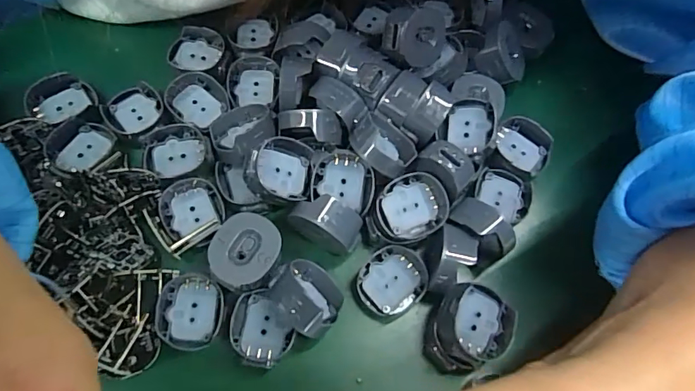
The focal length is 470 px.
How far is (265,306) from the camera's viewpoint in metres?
0.181

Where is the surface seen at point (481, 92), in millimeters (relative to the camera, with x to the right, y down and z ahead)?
(62, -48, 219)

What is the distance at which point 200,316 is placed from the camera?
17.7cm

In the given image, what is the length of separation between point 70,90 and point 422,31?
6.30 inches

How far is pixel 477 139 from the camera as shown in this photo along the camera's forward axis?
0.201 metres

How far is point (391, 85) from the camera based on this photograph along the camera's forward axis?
0.667 feet

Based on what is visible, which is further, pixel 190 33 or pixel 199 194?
pixel 190 33

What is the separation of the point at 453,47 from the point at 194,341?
0.559ft

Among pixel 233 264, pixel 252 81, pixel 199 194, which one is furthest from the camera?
pixel 252 81

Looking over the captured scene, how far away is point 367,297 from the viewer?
186 millimetres

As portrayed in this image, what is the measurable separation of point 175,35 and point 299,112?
0.080 m

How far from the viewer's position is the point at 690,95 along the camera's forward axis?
17.5 centimetres

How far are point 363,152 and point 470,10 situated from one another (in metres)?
0.111

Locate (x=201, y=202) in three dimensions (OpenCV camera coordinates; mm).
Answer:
(-61, 3, 194)

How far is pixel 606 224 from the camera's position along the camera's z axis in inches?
6.45

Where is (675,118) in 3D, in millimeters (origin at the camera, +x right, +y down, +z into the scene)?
(123, -29, 179)

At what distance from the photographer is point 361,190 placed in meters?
0.191

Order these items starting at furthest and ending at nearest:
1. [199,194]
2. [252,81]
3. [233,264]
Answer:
[252,81] → [199,194] → [233,264]

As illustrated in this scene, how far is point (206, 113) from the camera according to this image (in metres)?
0.211

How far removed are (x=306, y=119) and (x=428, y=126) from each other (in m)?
0.052

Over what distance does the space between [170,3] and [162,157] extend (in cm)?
6.9

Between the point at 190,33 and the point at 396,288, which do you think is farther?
the point at 190,33

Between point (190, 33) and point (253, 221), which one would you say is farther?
point (190, 33)
